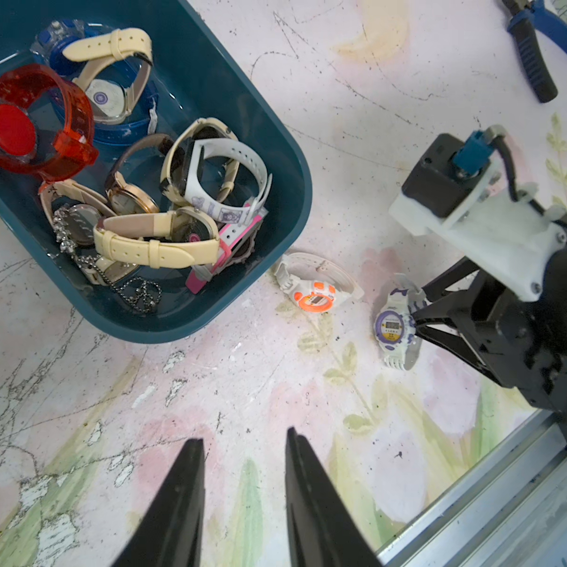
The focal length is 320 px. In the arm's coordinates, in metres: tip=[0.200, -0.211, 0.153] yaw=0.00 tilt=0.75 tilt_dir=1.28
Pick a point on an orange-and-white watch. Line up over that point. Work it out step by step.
Orange-and-white watch: pixel (320, 294)
Spot straight below the gripper: (194, 400)
Gap right in the picture: about 0.086 m
Gap up in the picture: about 0.071 m
Picture right, in the arm's axes = (cos(yaw), sin(yaw)) = (cos(0.00), sin(0.00)) = (1.000, 0.000)
Picture up, in the arm's axes = (-sin(yaw), cos(yaw)) = (0.000, 1.000)
Move = gap right * picture right + gap up * picture up = 0.086 * (1.000, 0.000) + 0.071 * (0.000, 1.000) = (0.086, 0.071) m
New position = tip + move = (0.200, -0.211) + (0.086, 0.071) = (0.286, -0.140) m
Length of the move = sqrt(0.086^2 + 0.071^2) = 0.112 m
Already lined up (within 0.02 m)? 0.112 >= 0.02, so no
